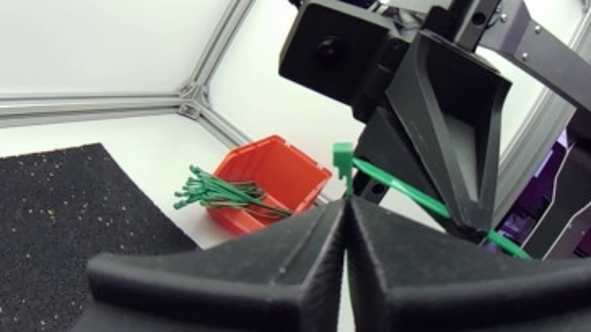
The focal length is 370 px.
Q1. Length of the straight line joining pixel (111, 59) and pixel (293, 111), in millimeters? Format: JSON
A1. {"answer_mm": 426}

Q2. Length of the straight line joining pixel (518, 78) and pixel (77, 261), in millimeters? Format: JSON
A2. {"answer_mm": 834}

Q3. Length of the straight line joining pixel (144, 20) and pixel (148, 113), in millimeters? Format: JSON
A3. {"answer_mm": 218}

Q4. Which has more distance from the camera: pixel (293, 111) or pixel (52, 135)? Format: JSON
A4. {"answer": "pixel (293, 111)"}

